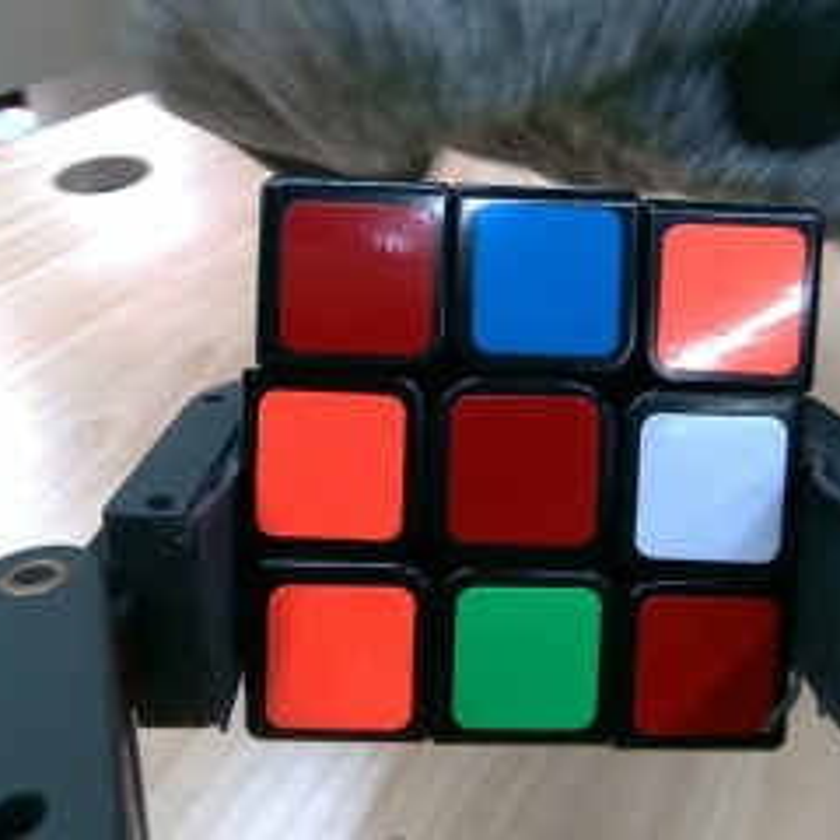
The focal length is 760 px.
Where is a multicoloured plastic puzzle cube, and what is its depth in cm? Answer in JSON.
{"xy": [526, 386], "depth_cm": 8.3}
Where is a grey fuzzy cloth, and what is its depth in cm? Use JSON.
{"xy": [572, 89], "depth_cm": 11.9}
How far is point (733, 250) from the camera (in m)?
0.083
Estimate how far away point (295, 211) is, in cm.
8.2
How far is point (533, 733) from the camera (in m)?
0.082
